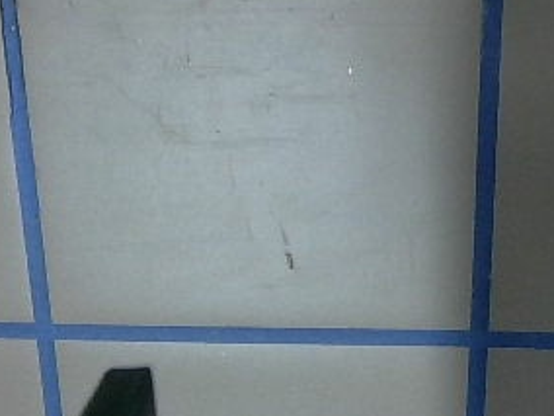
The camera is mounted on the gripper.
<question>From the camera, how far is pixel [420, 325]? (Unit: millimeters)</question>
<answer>about 489 mm</answer>
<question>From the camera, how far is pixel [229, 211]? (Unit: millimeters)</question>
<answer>about 482 mm</answer>
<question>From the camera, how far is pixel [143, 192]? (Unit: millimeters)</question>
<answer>about 484 mm</answer>
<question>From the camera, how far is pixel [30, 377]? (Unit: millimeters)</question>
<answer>about 532 mm</answer>
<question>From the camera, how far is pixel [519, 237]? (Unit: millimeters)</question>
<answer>about 465 mm</answer>
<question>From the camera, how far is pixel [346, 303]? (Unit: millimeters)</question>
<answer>about 491 mm</answer>
